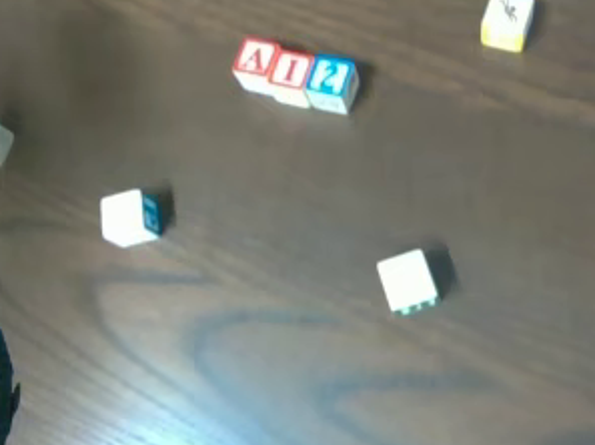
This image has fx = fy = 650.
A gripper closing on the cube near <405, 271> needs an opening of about 0.031 meters.
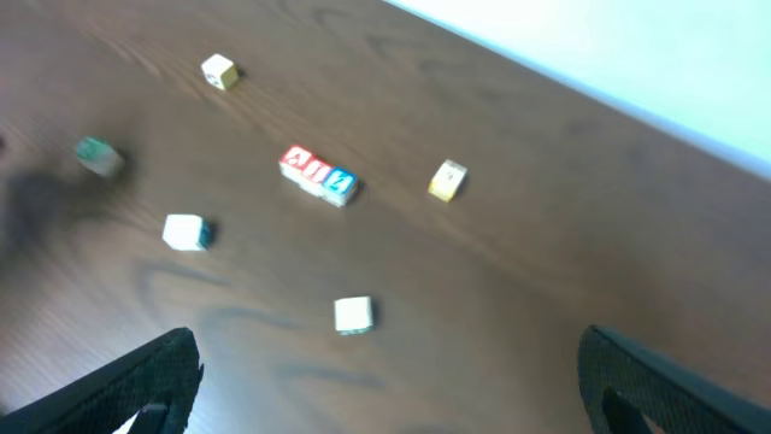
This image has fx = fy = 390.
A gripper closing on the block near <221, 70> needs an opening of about 0.045 meters.
